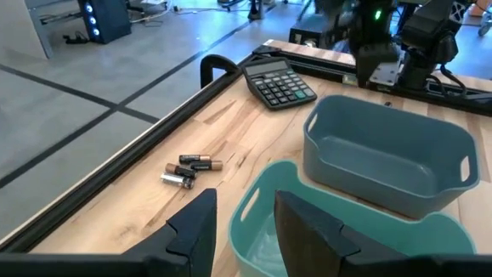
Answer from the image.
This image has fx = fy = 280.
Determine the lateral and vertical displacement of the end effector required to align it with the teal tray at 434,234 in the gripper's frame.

Right by 20.4cm; down by 11.4cm.

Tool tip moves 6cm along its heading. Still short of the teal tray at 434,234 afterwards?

Yes.

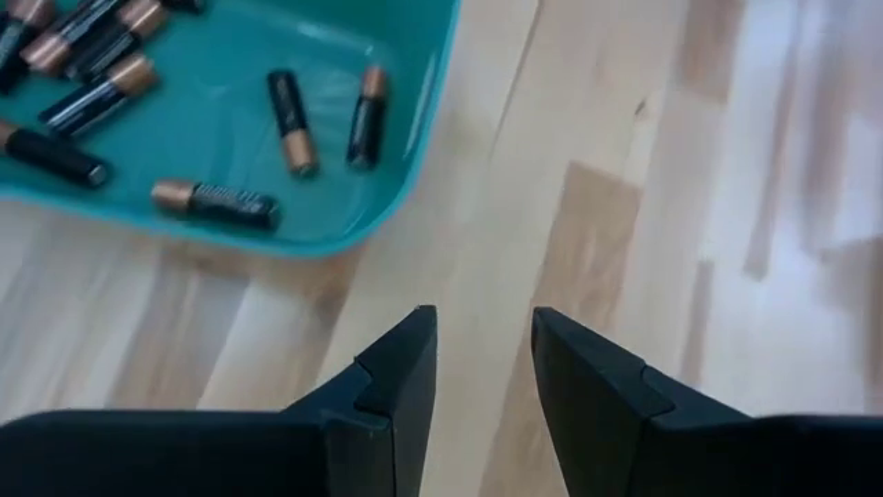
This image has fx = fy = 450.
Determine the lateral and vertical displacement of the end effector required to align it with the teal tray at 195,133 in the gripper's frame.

Left by 12.6cm; up by 3.8cm.

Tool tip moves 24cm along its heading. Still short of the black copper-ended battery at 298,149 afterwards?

No.

